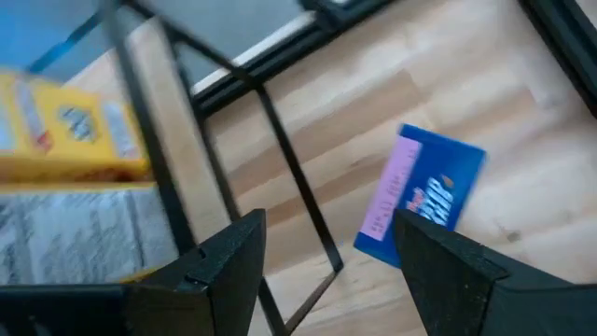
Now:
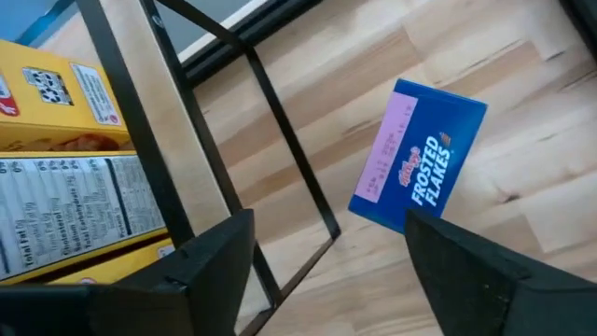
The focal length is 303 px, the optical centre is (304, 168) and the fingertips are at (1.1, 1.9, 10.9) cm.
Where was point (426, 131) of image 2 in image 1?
[429, 174]
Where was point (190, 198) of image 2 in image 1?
[201, 229]
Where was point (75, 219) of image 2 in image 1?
[94, 252]
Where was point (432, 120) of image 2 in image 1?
[435, 163]
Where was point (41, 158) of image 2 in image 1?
[69, 192]
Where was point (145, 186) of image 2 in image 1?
[160, 218]
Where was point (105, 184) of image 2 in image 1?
[124, 217]
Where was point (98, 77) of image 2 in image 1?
[120, 112]
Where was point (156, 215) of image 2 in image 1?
[168, 245]
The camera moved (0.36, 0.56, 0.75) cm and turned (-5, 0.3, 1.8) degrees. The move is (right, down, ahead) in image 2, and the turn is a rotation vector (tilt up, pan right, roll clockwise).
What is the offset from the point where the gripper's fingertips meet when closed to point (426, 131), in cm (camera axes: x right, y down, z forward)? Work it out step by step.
In image 1: (429, 174)
Lens distortion: small
Without the rotation = (429, 174) rotated by (5, -0.3, -1.8) degrees = (427, 144)
Disparity in y = 144 − 131 = 13 px
Pixels from centre = 144 − 168 = -24 px
Depth = (focal length × move down − pixels from centre × move ahead) / disparity = (303 × 0.56 − (-24) × 0.75) / 13 = (169.68 − (-18)) / 13 = 187.68 / 13 = 14.4 cm
Right of the camera = (x − centre x) × depth / focal length = (426 − 304) × 14.4 / 303 = 5.8 cm
Down from the camera = (y − centre y) × depth / focal length = (131 − 168) × 14.4 / 303 = -1.8 cm
Offset = (right, down, depth) − fingertips = (5.8, -1.8, 14.4) − (1.1, 1.9, 10.9) = (4.7, -3.7, 3.5) cm
Is that point where the fingertips would close? no
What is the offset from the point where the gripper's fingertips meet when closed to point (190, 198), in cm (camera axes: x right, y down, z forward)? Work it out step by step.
In image 1: (201, 229)
Lens distortion: small
Without the rotation = (201, 229) rotated by (5, -0.3, -1.8) degrees = (202, 205)
Disparity in x = 202 − 190 = 12 px
Pixels from centre = 202 − 304 = -102 px
Depth = (focal length × move right − pixels from centre × move ahead) / disparity = (303 × 0.36 − (-102) × 0.75) / 12 = (109.08 − (-76.5)) / 12 = 185.58 / 12 = 15.5 cm
Right of the camera = (x − centre x) × depth / focal length = (190 − 304) × 15.5 / 303 = -5.8 cm
Down from the camera = (y − centre y) × depth / focal length = (198 − 168) × 15.5 / 303 = 1.5 cm
Offset = (right, down, depth) − fingertips = (-5.8, 1.5, 15.5) − (1.1, 1.9, 10.9) = (-6.9, -0.4, 4.6) cm
Is that point where the fingertips would close? no
